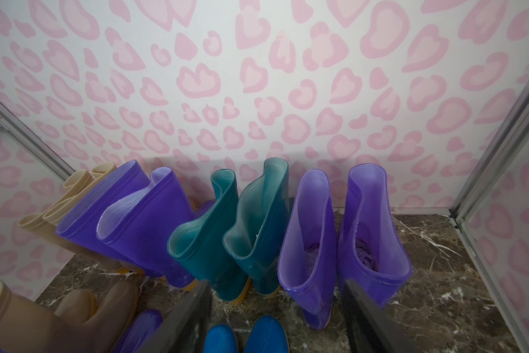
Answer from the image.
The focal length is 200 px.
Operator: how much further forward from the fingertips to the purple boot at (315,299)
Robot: 3.4 in
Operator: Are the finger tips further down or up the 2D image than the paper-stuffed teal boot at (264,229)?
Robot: down
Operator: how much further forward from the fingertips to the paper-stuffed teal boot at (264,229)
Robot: 5.3 in
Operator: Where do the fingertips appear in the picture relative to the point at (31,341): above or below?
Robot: above
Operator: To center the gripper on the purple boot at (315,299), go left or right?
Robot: right
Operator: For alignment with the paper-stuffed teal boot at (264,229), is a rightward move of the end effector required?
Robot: no
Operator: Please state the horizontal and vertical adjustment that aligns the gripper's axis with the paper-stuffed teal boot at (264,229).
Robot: 0.6 in left, 3.2 in down
